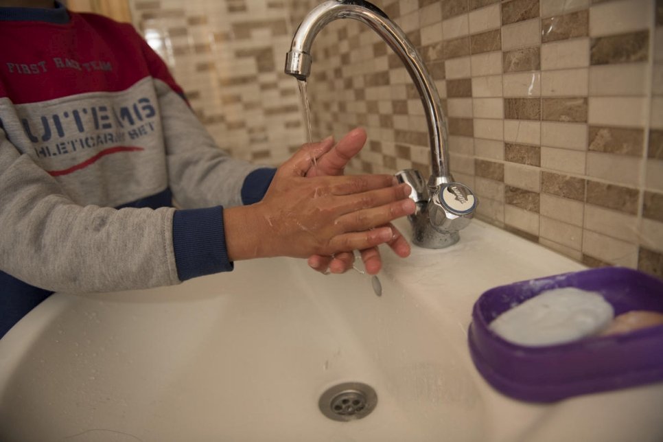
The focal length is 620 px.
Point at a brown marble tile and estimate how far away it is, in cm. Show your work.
Location: (620, 48)
Endpoints: (590, 53), (648, 44)
Size in pixels = √((648 − 590)² + (53 − 44)²) = 59 px
Physical size ≈ 4.5 cm
Distance from the camera = focal length × physical size / size in pixels = 620 × 4.5 / 59 = 47.3 cm
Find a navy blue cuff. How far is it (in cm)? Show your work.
Location: (200, 242)
Endpoints: (198, 208), (202, 275)
Size in pixels = √((202 − 198)² + (275 − 208)²) = 67 px
Physical size ≈ 6.1 cm
Distance from the camera = focal length × physical size / size in pixels = 620 × 6.1 / 67 = 56.4 cm
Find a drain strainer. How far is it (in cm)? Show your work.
Location: (348, 401)
Endpoints: (318, 405), (377, 397)
Size in pixels = √((377 − 318)² + (405 − 397)²) = 60 px
Physical size ≈ 6.2 cm
Distance from the camera = focal length × physical size / size in pixels = 620 × 6.2 / 60 = 64.1 cm
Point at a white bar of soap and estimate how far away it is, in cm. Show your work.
Location: (555, 317)
Endpoints: (491, 328), (611, 307)
Size in pixels = √((611 − 491)² + (328 − 307)²) = 122 px
Physical size ≈ 8.4 cm
Distance from the camera = focal length × physical size / size in pixels = 620 × 8.4 / 122 = 42.7 cm
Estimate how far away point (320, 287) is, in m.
0.769
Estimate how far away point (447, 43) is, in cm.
68.0
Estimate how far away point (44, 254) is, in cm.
56.8
